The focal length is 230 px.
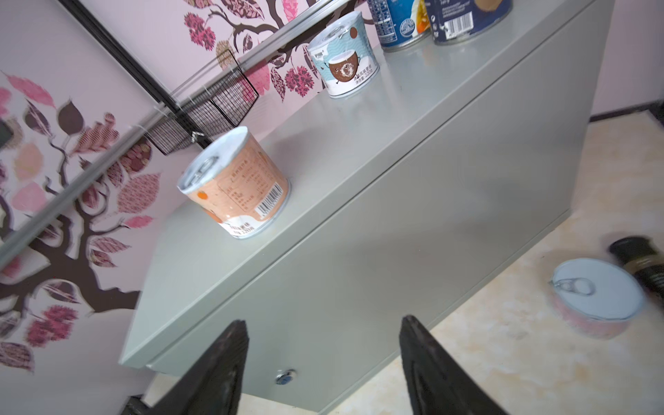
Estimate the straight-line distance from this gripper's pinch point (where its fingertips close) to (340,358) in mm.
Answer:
286

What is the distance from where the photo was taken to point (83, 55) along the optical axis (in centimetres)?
66.0

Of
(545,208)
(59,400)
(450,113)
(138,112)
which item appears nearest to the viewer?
(450,113)

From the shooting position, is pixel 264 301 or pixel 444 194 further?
pixel 444 194

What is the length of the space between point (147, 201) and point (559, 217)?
1028mm

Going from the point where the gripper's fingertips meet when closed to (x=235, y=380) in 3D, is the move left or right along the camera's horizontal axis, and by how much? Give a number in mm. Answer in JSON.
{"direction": "left", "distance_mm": 30}

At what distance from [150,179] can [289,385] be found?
29.59 inches

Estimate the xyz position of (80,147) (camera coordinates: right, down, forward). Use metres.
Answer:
(-0.660, -0.126, 0.633)

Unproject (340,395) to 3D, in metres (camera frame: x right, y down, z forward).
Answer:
(0.030, 0.310, 0.388)

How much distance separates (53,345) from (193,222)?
63.3 cm

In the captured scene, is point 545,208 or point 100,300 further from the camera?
point 100,300

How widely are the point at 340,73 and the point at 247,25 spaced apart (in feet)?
1.49

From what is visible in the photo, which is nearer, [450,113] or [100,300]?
[450,113]

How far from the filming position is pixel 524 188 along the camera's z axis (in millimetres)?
303

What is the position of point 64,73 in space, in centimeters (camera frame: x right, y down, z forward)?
(-69.4, -31.1, 62.4)

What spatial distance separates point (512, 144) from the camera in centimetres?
25.0

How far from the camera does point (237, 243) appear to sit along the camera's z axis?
21.3 cm

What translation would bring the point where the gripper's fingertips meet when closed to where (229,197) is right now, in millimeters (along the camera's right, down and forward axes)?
(-72, -50, 89)

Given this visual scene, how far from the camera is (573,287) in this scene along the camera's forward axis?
29.7 centimetres

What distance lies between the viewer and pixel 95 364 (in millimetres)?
616

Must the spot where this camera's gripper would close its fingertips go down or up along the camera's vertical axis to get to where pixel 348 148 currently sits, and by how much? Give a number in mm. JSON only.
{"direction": "up", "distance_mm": 93}

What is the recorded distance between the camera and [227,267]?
0.648 feet

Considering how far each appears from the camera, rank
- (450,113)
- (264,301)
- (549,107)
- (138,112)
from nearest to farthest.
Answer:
(450,113), (264,301), (549,107), (138,112)

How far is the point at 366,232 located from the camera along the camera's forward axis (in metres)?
0.23

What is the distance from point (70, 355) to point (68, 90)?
0.64m

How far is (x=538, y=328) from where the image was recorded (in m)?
0.33

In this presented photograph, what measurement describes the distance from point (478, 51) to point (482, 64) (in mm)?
27
